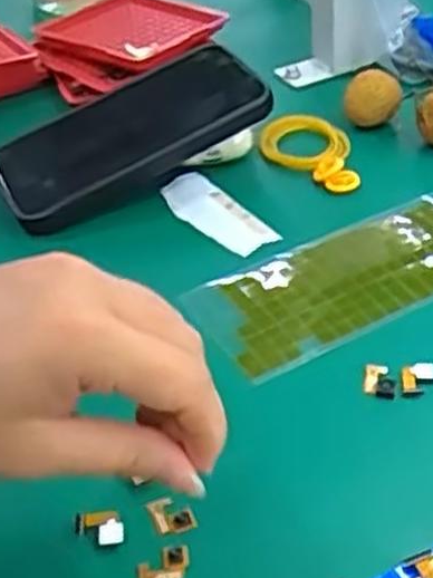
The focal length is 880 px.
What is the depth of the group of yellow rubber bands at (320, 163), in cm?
54.5
